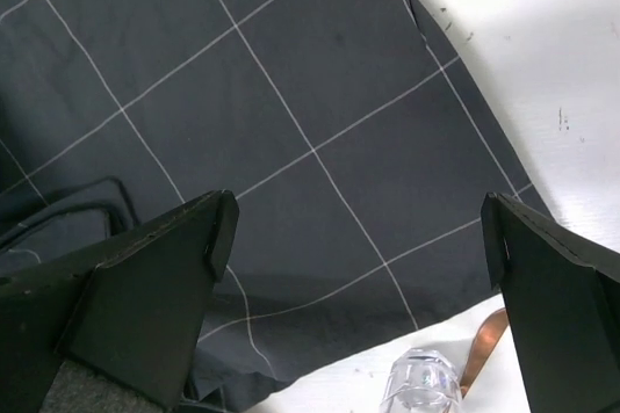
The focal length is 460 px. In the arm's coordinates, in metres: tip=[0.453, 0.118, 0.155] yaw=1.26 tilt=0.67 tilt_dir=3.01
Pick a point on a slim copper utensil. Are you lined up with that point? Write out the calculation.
Slim copper utensil: at (492, 327)
Spot straight below the gripper: (397, 129)
Offset right in the image ≈ 0.064 m
Offset up in the image ≈ -0.135 m
Image right, in the arm's axes = (cos(yaw), sin(yaw)) = (cos(1.26), sin(1.26)) = (0.306, 0.952)
Image up, in the arm's axes = (-sin(yaw), cos(yaw)) = (-0.952, 0.306)
Move = offset right * image right + offset up * image up = 0.064 * (0.306, 0.952) + (-0.135) * (-0.952, 0.306) = (0.148, 0.020) m
Goal = tip + move = (0.453, 0.118) + (0.148, 0.020) = (0.601, 0.138) m
Length of the move = sqrt(0.148^2 + 0.020^2) = 0.149 m
Lined up (within 0.02 m)? 0.149 >= 0.02, so no
